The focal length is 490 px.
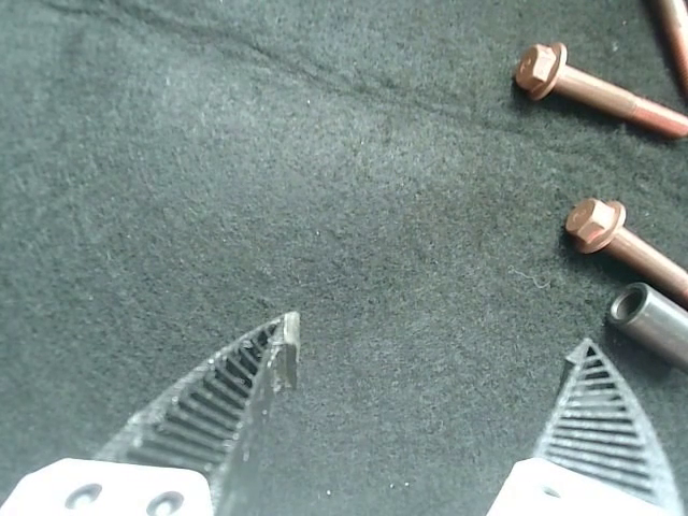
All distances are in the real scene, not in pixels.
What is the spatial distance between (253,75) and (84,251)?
75mm

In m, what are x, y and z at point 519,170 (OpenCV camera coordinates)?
(0.064, -0.028, 0.169)

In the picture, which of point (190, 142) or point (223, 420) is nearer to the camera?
point (223, 420)

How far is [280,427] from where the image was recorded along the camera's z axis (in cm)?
13.8

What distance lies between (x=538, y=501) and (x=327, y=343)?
79mm

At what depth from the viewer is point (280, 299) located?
14.5 cm

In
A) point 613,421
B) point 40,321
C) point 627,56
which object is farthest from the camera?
point 627,56

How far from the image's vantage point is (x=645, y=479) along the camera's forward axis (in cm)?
7.8

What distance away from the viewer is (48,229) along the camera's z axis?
13.8 cm

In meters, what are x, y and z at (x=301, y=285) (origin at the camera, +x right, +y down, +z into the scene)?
(-0.010, 0.010, 0.147)

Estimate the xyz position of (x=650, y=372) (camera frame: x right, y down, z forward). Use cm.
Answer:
(10.4, 4.0, 16.2)

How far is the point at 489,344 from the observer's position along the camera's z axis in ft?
0.505

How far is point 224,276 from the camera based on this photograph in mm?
143

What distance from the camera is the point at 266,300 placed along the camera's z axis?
144 millimetres

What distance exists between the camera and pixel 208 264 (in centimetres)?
14.3

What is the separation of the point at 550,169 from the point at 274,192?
97mm

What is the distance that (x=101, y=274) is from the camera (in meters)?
0.137

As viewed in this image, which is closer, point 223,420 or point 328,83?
point 223,420

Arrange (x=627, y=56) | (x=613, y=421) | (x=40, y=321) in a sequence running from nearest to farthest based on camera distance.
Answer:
(x=613, y=421)
(x=40, y=321)
(x=627, y=56)

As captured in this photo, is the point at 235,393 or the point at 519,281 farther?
the point at 519,281

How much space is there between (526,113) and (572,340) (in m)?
0.080

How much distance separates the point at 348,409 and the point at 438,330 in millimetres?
36

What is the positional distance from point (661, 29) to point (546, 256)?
11.3 cm
